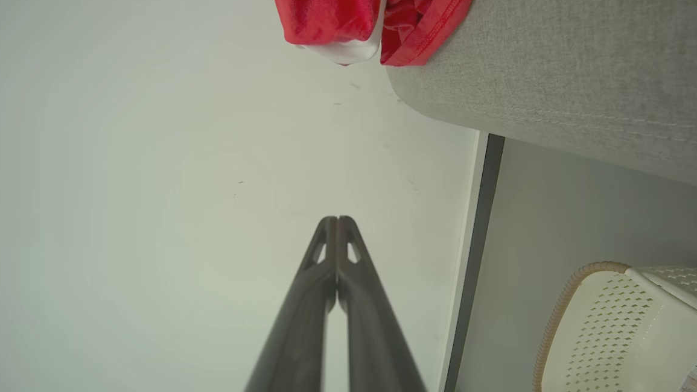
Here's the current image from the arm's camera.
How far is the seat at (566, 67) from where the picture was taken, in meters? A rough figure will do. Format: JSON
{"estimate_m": 0.15}

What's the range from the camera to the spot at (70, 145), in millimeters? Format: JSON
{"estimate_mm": 548}

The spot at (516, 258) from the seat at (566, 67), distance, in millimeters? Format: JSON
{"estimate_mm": 612}

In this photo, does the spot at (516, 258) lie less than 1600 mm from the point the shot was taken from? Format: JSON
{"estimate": true}

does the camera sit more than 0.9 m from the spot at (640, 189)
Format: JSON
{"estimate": false}

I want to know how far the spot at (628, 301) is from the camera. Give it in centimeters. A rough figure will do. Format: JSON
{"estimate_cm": 36}

